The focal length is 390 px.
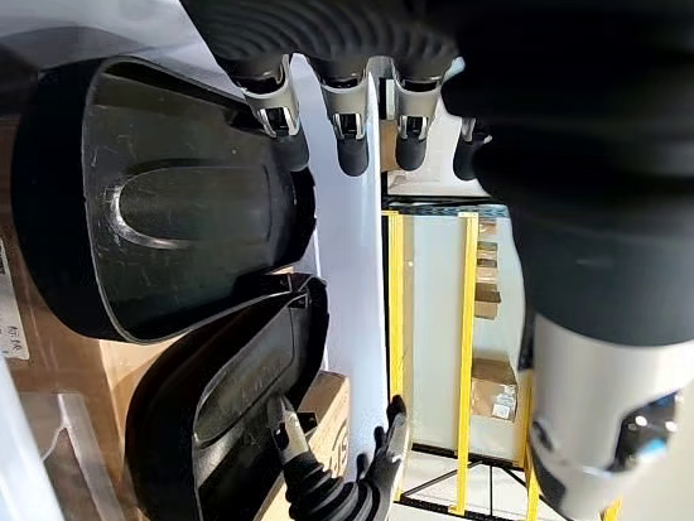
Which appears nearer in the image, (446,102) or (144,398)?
(446,102)

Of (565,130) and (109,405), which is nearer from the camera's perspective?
(565,130)

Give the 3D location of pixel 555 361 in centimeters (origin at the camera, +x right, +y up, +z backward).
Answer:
(3.6, -1.7, -6.5)

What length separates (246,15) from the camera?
3.11 inches

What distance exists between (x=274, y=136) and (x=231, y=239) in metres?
0.229

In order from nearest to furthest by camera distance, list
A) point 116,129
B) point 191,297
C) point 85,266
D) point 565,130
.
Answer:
point 565,130, point 85,266, point 116,129, point 191,297

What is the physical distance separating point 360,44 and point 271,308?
1.193 ft

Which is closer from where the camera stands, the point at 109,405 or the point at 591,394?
the point at 591,394

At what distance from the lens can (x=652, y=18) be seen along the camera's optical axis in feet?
0.133

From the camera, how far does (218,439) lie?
358mm

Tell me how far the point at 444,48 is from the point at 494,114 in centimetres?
3.1

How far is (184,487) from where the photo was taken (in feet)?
0.948

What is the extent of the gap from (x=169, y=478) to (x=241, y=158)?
279 millimetres

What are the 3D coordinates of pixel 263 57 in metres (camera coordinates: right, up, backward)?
(-0.021, 0.051, -0.103)

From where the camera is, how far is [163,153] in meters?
0.308

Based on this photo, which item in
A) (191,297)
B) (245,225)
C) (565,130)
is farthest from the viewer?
(245,225)

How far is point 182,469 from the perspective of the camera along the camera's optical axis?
0.288m

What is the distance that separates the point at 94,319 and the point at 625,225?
0.238 m

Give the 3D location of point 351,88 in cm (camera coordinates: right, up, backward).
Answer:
(0.2, 6.4, -15.0)

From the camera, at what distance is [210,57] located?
13.67 inches

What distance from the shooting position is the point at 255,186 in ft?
1.366

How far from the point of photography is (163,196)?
12.12 inches
